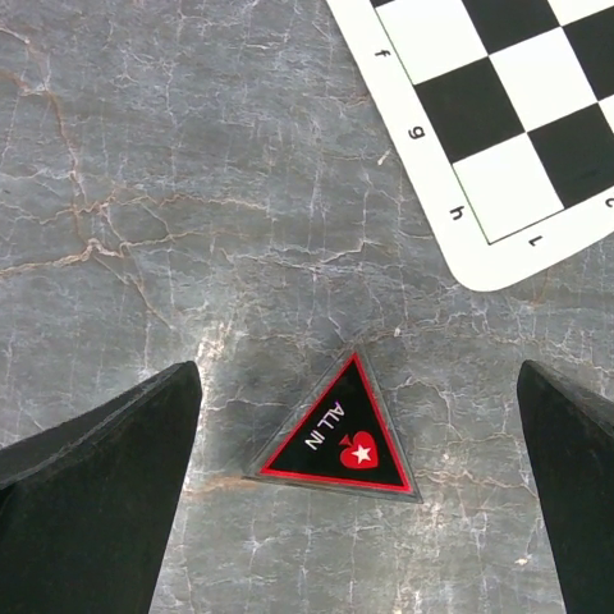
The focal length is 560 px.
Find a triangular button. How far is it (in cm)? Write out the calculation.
Pixel: (331, 450)
Edges: (333, 489), (353, 352)
Span in pixels = sqrt((353 - 333)**2 + (489 - 352)**2) = 138 px
Physical span ~ 5.3 cm
Distance from the camera = focal length * physical span / span in pixels = 560 * 5.3 / 138 = 21.5 cm
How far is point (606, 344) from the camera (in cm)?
23.6
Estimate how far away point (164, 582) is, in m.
0.21
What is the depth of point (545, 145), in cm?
23.7
